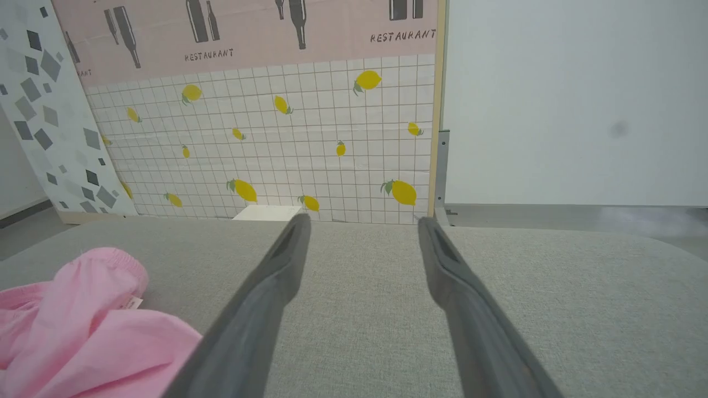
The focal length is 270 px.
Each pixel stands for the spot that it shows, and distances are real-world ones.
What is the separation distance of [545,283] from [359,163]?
0.667m

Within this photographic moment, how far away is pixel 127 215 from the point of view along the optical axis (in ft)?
4.020

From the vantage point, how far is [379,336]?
236 millimetres

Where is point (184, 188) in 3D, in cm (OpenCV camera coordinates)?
(-67.8, -3.4, 108.2)

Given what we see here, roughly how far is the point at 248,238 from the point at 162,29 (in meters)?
0.839

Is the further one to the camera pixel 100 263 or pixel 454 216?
pixel 454 216

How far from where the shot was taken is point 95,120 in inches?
40.04

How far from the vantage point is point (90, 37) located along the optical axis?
0.876 m

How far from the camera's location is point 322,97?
0.829m

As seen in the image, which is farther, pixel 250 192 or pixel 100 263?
pixel 250 192

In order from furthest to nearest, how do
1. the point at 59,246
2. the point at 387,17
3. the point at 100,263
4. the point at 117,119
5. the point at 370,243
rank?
1. the point at 117,119
2. the point at 387,17
3. the point at 59,246
4. the point at 370,243
5. the point at 100,263

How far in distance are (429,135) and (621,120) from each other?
0.628 m

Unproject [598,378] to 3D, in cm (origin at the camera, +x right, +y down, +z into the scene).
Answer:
(17.7, 13.2, 18.8)

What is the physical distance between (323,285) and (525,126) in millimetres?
911

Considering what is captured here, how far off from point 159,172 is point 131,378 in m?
1.089

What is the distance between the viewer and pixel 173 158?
1028 mm

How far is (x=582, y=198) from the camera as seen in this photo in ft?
3.157

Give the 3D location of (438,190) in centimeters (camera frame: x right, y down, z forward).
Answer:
(31.7, -2.5, 101.9)

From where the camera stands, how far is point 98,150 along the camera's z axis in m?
1.072

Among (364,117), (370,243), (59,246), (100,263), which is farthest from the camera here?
(364,117)

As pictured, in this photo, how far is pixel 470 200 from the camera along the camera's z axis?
1045mm

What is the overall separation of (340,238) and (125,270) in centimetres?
24.4

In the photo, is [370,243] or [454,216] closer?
[370,243]
